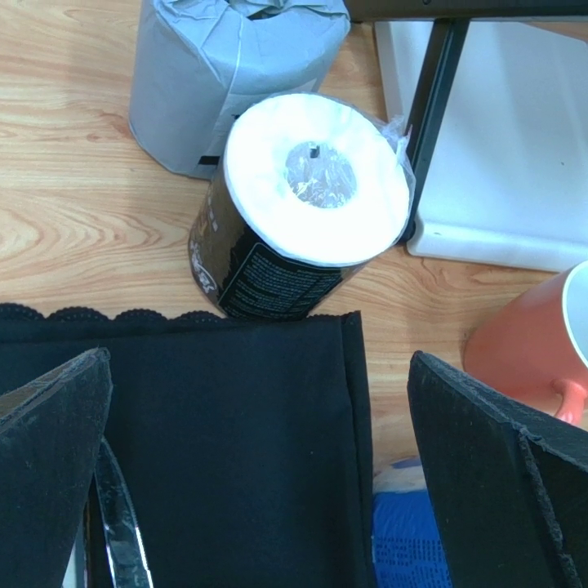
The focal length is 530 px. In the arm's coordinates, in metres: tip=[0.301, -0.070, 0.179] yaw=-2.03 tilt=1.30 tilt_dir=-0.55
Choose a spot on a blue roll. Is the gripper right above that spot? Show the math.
Blue roll: at (407, 540)
Where the gripper would land: (175, 445)
Error right in the image ≈ 0.119 m
Error up in the image ≈ -0.047 m
Image right, in the arm's axes = (cos(yaw), sin(yaw)) = (cos(-2.03), sin(-2.03)) = (-0.443, -0.896)
Image up, in the arm's axes = (-sin(yaw), cos(yaw)) = (0.896, -0.443)
Move = error right * image right + error up * image up = 0.119 * (-0.443, -0.896) + (-0.047) * (0.896, -0.443) = (-0.095, -0.086) m
Target = tip + move = (0.301, -0.070) + (-0.095, -0.086) = (0.206, -0.156) m
Distance to move = sqrt((-0.095)^2 + (-0.086)^2) = 0.128 m
Lined up (within 0.02 m)? 0.128 >= 0.02, so no
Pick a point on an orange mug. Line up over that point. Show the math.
Orange mug: at (529, 349)
Where the gripper would land: (175, 445)
Error right in the image ≈ 0.199 m
Error up in the image ≈ 0.057 m
Image right, in the arm's axes = (cos(yaw), sin(yaw)) = (cos(-2.03), sin(-2.03)) = (-0.443, -0.896)
Image up, in the arm's axes = (-sin(yaw), cos(yaw)) = (0.896, -0.443)
Move = error right * image right + error up * image up = 0.199 * (-0.443, -0.896) + 0.057 * (0.896, -0.443) = (-0.037, -0.204) m
Target = tip + move = (0.301, -0.070) + (-0.037, -0.204) = (0.264, -0.274) m
Distance to move = sqrt((-0.037)^2 + (-0.204)^2) = 0.207 m
Lined up before moving (within 0.02 m)? 0.207 >= 0.02, so no
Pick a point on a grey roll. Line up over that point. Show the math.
Grey roll: at (235, 62)
Where the gripper would land: (175, 445)
Error right in the image ≈ 0.003 m
Error up in the image ≈ 0.173 m
Image right, in the arm's axes = (cos(yaw), sin(yaw)) = (cos(-2.03), sin(-2.03)) = (-0.443, -0.896)
Image up, in the arm's axes = (-sin(yaw), cos(yaw)) = (0.896, -0.443)
Move = error right * image right + error up * image up = 0.003 * (-0.443, -0.896) + 0.173 * (0.896, -0.443) = (0.154, -0.079) m
Target = tip + move = (0.301, -0.070) + (0.154, -0.079) = (0.455, -0.149) m
Distance to move = sqrt(0.154^2 + (-0.079)^2) = 0.173 m
Lined up before moving (within 0.02 m)? 0.173 >= 0.02, so no
